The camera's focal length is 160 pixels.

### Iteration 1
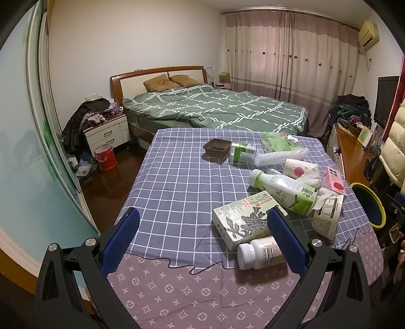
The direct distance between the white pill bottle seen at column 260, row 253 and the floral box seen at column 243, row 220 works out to 0.07 m.
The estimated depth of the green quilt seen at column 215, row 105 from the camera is 1.55 m.
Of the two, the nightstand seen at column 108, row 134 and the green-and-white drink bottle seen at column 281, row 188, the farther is the nightstand.
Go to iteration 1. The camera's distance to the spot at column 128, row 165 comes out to 1.69 m.
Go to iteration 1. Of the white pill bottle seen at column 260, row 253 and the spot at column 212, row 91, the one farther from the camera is the spot at column 212, row 91.

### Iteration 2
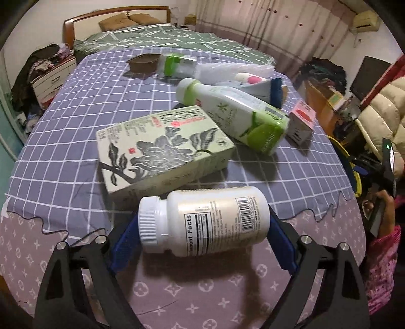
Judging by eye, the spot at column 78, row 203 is 0.11 m from the camera.
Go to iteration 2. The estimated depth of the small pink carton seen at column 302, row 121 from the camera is 0.20 m.

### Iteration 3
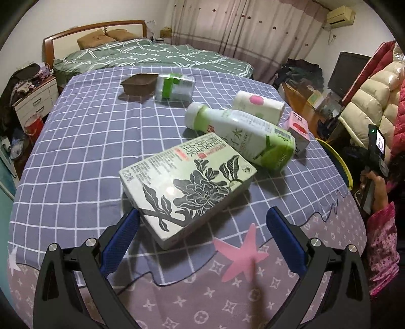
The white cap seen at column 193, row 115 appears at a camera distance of 0.20 m.
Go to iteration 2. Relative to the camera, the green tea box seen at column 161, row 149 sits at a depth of 0.12 m.

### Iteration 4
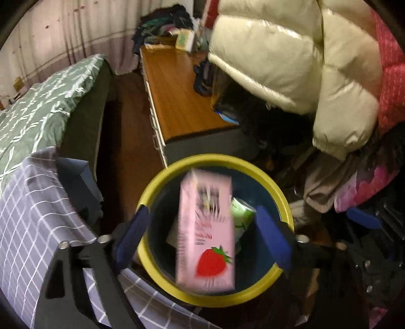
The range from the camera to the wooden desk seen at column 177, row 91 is 0.61 m.
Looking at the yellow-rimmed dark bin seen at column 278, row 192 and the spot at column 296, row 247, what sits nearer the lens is the spot at column 296, row 247.
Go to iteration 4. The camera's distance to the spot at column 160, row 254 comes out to 0.21 m.
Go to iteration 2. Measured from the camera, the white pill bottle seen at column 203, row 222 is 0.09 m away.
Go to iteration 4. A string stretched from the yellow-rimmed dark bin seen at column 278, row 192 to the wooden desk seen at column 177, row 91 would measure 0.58 m.
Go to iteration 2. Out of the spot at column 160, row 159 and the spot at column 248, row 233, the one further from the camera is the spot at column 160, row 159.
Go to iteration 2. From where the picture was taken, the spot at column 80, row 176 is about 0.12 m away.
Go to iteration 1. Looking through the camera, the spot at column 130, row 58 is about 1.70 m away.
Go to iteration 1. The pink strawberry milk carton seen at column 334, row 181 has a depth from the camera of 0.28 m.
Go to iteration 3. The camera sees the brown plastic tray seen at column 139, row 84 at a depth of 0.24 m.
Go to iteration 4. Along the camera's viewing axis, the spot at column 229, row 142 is 0.56 m out.
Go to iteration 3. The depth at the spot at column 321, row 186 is 0.21 m.
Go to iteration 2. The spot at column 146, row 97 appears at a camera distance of 0.21 m.
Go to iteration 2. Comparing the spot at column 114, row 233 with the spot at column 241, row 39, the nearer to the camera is the spot at column 114, row 233.
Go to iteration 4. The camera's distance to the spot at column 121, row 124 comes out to 1.35 m.
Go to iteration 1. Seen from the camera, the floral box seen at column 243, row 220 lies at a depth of 0.23 m.
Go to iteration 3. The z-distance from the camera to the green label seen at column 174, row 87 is 0.25 m.
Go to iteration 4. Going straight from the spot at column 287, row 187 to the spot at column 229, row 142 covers 0.26 m.
